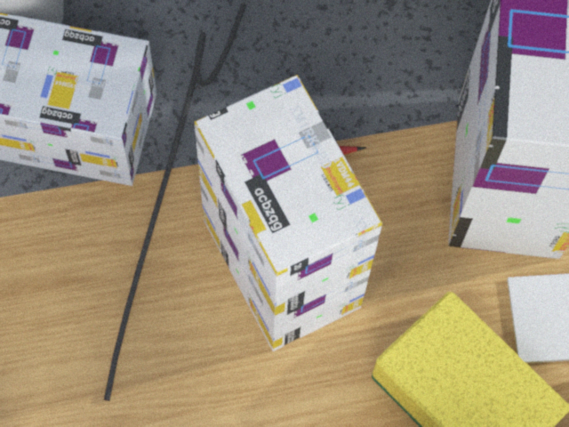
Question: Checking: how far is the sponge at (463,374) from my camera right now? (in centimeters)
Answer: 79.9 centimeters, roughly.

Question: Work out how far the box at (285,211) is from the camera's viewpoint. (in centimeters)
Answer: About 71.1 centimeters.

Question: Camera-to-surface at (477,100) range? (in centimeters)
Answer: The surface at (477,100) sits about 79.2 centimeters away.

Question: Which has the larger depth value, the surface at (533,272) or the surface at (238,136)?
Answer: The surface at (533,272), it's more distant.

